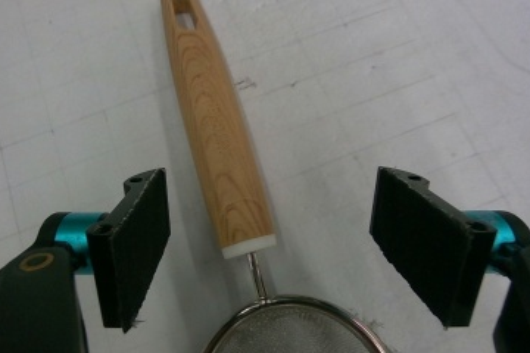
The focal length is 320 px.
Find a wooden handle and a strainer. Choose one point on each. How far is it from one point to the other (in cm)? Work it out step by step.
Wooden handle: pixel (227, 169), depth ≈ 11.4 cm
Strainer: pixel (286, 324), depth ≈ 10.4 cm
Gap across the image ≈ 5.4 cm
Depth gap = 11.4 − 10.4 = 1.0 cm
Distance = √(gap across the image² + depth gap²) = √(5.4² + 1.0²) = 5.5 cm
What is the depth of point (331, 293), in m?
0.12
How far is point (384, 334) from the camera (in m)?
0.12
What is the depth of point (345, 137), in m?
0.14
